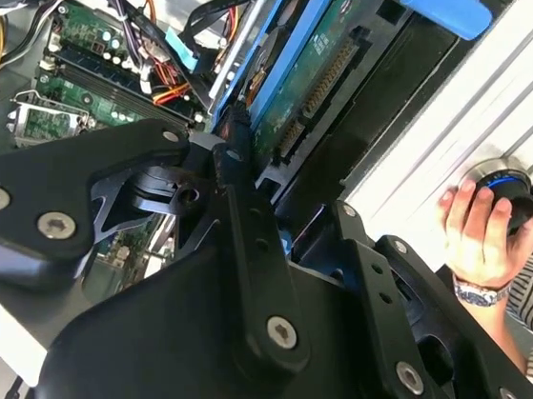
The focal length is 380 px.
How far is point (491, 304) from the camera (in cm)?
46.6
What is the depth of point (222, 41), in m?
0.354
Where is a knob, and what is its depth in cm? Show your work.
Position in the image: (502, 174)
Opposite edges: (485, 162), (531, 217)
Size in pixels = sqrt((531 - 485)**2 + (217 - 162)**2) = 72 px
Physical size ~ 7.3 cm
Depth = focal length * physical size / size in pixels = 380 * 7.3 / 72 = 38.5 cm
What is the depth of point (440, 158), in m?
0.423
